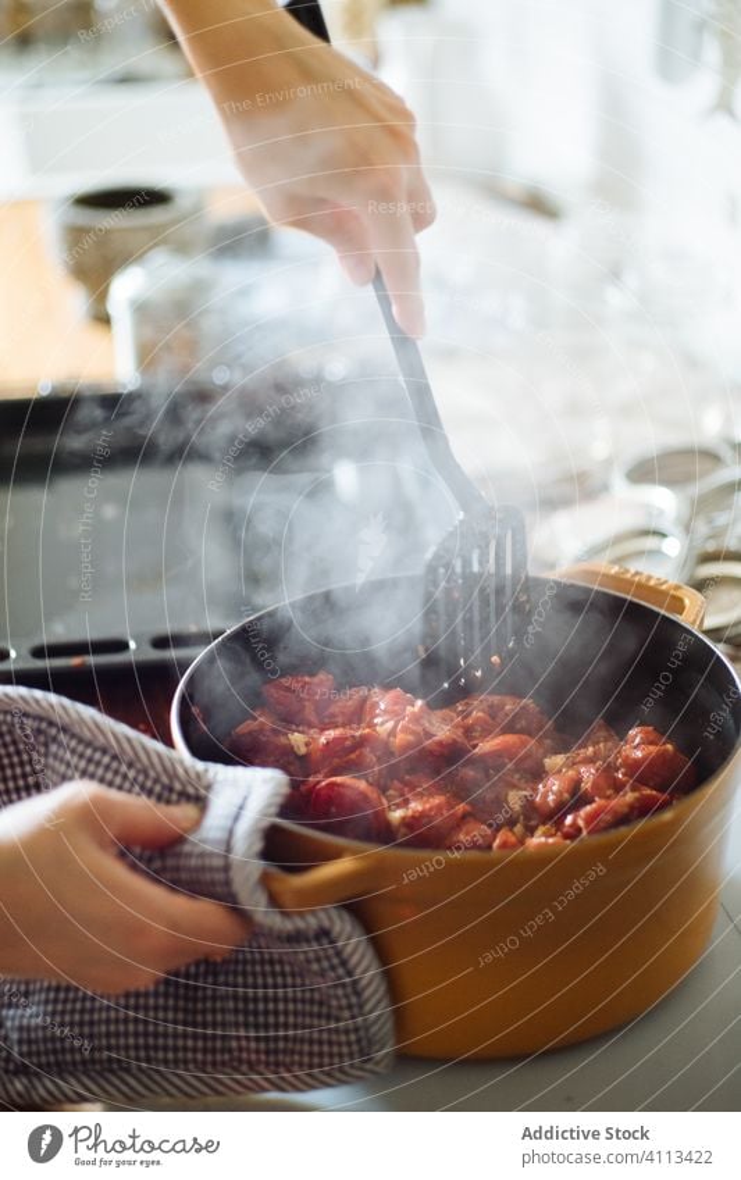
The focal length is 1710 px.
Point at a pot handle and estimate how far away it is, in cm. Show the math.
Location: (641, 588)
Edges: (559, 570), (704, 609)
Apparent size = sqrt((704 - 559)**2 + (609 - 570)**2) = 150 px
Actual size ~ 7.1 cm
Depth = focal length * actual size / apparent size = 1710 * 7.1 / 150 = 80.9 cm
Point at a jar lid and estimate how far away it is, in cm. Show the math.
Location: (677, 466)
Edges: (620, 476), (730, 457)
Apparent size = sqrt((730 - 620)**2 + (476 - 457)**2) = 112 px
Actual size ~ 6.8 cm
Depth = focal length * actual size / apparent size = 1710 * 6.8 / 112 = 103.8 cm
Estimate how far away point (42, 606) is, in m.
0.890
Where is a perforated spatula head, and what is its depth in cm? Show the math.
Location: (477, 598)
Edges: (462, 687), (492, 509)
Apparent size = sqrt((492 - 462)**2 + (687 - 509)**2) = 181 px
Actual size ~ 8.4 cm
Depth = focal length * actual size / apparent size = 1710 * 8.4 / 181 = 79.4 cm
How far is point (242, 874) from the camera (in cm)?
65.9
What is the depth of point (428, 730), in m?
0.758
